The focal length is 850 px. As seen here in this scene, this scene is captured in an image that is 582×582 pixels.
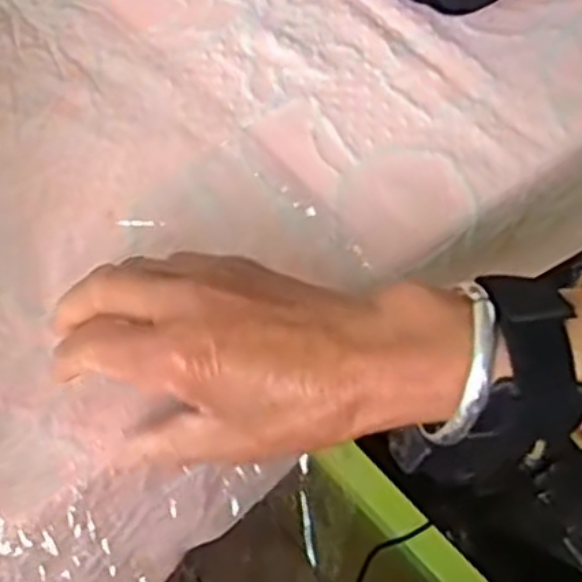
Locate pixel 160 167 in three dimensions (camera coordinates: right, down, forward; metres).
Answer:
(-0.069, -0.066, 0.443)

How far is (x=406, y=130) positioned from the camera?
479 millimetres

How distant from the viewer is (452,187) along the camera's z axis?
1.513 feet

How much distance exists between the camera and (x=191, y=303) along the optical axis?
0.32 meters

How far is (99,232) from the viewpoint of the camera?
42.2 centimetres

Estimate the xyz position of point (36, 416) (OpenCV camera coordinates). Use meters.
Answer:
(-0.113, 0.056, 0.370)

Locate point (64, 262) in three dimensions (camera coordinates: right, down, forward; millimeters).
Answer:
(-112, -14, 411)

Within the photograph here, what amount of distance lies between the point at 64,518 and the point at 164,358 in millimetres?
94

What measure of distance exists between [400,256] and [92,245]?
0.15 metres

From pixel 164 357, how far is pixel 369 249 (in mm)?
155

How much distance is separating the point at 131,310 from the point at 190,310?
0.03m

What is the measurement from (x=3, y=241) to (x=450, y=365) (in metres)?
0.23

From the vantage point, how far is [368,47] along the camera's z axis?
1.663ft

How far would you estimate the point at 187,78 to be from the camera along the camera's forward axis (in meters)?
0.48

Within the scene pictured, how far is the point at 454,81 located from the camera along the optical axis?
498 mm

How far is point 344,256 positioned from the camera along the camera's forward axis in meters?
0.43

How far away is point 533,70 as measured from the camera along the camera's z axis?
1.673 ft

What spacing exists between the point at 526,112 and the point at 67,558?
0.33 m
